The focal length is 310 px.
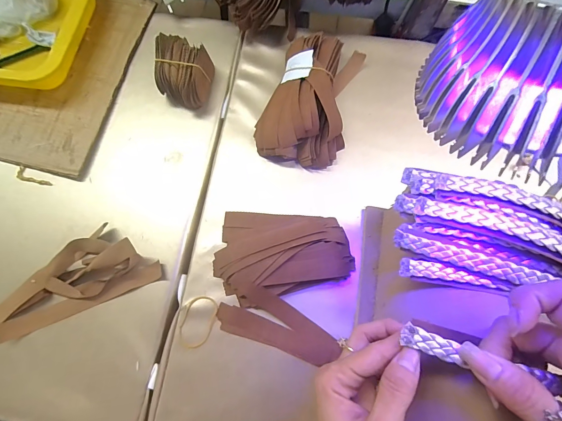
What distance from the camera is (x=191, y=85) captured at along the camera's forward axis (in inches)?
14.36

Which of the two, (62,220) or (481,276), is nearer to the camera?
(481,276)

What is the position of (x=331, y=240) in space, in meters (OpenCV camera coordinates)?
(0.053, 0.031, 0.328)

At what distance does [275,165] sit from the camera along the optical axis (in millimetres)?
375

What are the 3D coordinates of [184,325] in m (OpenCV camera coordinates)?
(-0.100, 0.120, 0.325)

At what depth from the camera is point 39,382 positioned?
0.31 m

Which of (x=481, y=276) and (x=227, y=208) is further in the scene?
(x=227, y=208)

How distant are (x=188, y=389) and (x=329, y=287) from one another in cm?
17.3

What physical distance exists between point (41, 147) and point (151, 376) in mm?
295

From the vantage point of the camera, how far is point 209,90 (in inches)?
15.88

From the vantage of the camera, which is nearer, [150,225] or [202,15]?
[150,225]

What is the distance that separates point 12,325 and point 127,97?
28.8 cm

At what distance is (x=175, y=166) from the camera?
1.258 feet

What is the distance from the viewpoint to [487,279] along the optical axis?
0.720 feet

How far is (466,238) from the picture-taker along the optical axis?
8.88 inches

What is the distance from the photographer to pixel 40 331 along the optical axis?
0.32 metres

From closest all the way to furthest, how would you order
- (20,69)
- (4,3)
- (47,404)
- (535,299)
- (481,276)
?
(535,299) < (481,276) < (47,404) < (20,69) < (4,3)

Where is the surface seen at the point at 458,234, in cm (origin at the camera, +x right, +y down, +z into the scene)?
(12.9, 1.8, 22.7)

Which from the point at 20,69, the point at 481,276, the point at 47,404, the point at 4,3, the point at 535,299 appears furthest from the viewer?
the point at 4,3

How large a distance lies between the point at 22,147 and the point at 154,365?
0.985 feet

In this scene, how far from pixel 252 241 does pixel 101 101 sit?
0.877 ft

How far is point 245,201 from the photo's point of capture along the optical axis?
36.3 centimetres

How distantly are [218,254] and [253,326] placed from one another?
0.274 feet
